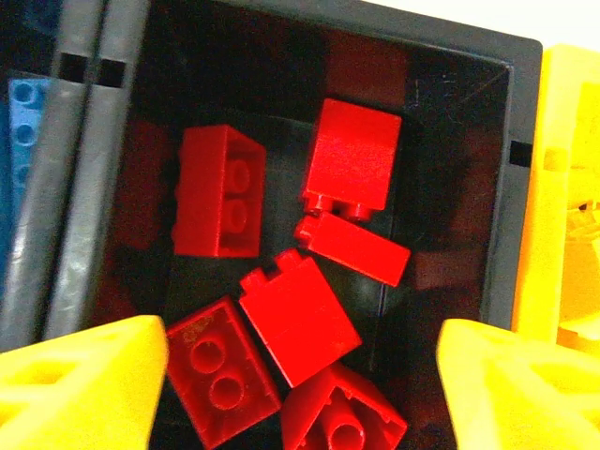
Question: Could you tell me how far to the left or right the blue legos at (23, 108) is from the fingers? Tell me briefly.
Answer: It comes to 108 mm to the left.

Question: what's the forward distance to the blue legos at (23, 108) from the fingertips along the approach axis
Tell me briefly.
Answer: That'd be 73 mm.

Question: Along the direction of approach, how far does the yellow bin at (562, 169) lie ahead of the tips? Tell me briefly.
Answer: 30 mm along the approach axis.

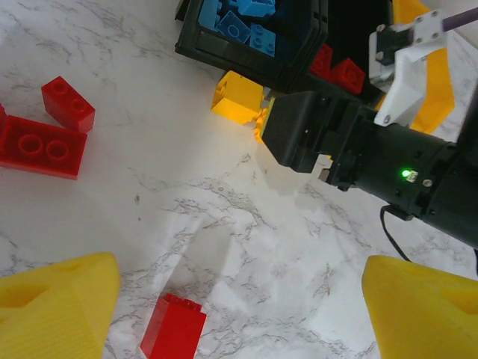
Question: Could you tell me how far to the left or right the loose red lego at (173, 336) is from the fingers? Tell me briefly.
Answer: It comes to 48 mm to the left.

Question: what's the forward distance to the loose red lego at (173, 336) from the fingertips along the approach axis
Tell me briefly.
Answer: That'd be 55 mm.

